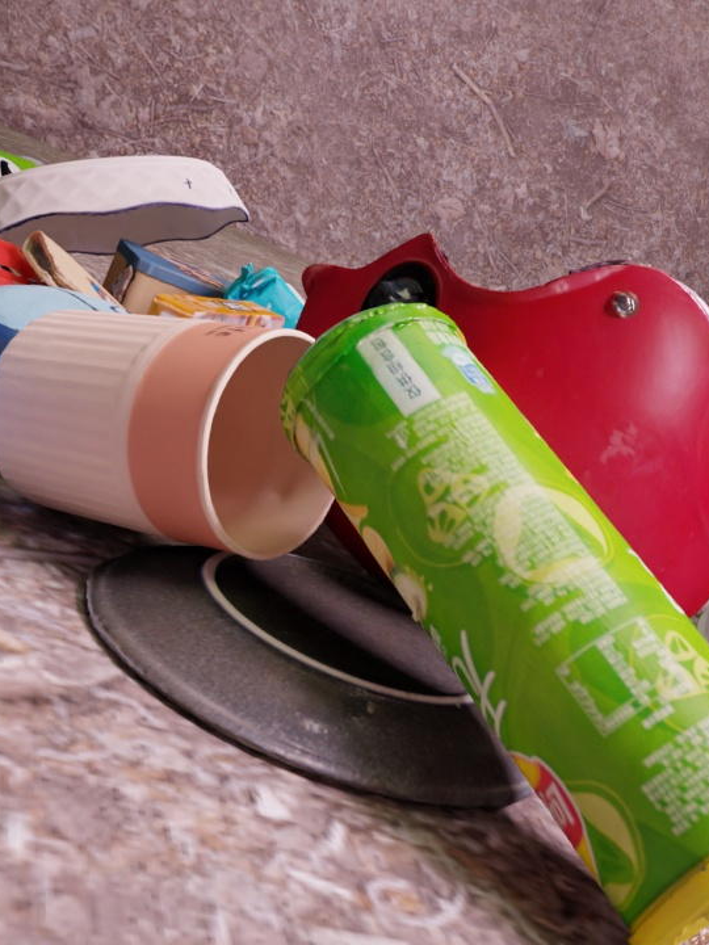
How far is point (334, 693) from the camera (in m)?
0.424
